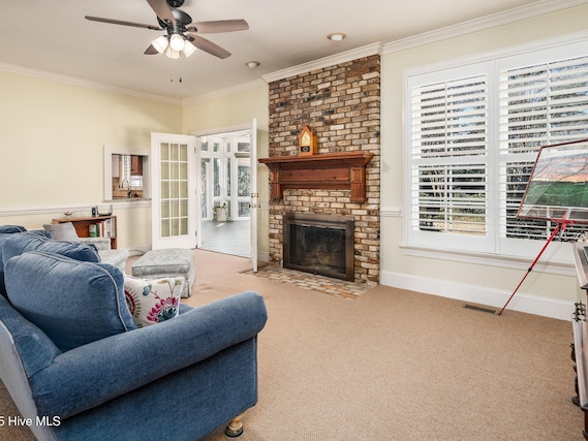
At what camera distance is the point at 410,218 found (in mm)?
4229

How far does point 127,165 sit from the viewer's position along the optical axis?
6647 millimetres

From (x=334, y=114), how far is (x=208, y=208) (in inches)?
332

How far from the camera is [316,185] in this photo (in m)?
4.93

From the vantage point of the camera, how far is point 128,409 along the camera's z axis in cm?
134

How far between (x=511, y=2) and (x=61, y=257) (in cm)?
400

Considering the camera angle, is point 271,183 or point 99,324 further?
point 271,183

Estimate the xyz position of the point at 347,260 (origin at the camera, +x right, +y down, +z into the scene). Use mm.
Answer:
(669, 500, 4634)

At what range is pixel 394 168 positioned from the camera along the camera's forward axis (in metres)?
4.33

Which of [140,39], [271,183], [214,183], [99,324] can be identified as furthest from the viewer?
[214,183]

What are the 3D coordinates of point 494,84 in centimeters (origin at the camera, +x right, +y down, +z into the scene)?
(194, -132, 360)

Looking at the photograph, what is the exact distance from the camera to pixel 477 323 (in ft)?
10.6

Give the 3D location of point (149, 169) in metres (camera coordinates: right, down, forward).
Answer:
(-2.56, -0.90, 6.64)

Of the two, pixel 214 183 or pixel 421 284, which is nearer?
pixel 421 284

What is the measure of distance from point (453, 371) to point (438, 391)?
0.31m

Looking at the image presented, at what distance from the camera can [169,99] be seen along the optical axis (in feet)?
22.5

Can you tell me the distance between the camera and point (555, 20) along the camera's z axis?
3307 millimetres

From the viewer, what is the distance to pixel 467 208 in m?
3.81

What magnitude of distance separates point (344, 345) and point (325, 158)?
2447 millimetres

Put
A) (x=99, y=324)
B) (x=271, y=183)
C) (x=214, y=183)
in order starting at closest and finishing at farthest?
(x=99, y=324)
(x=271, y=183)
(x=214, y=183)

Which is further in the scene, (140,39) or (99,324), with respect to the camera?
(140,39)

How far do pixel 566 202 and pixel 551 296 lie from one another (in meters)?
1.33

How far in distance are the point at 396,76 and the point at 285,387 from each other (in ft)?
11.6
